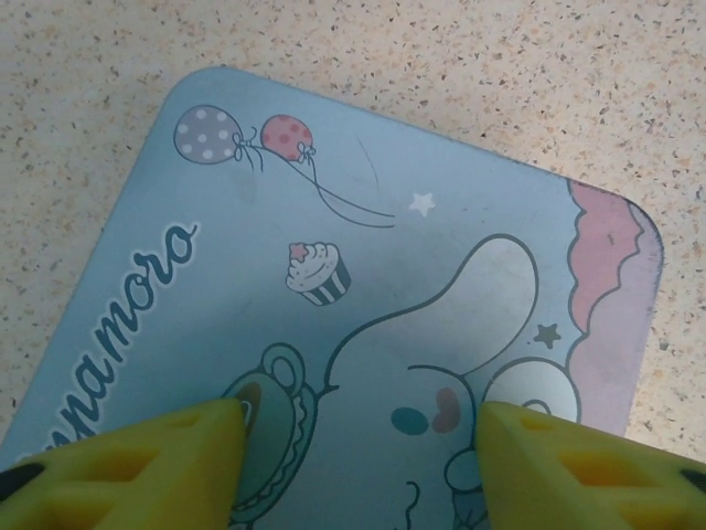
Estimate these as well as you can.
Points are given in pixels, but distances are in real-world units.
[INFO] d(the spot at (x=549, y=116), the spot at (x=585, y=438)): 6.1in
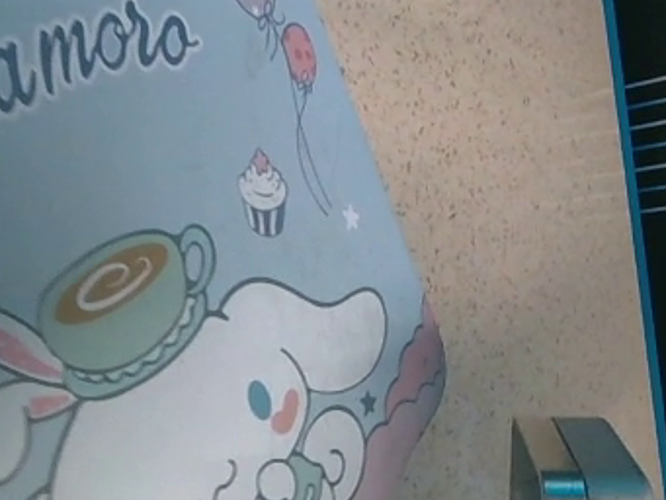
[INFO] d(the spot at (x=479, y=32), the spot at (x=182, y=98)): 13.0in
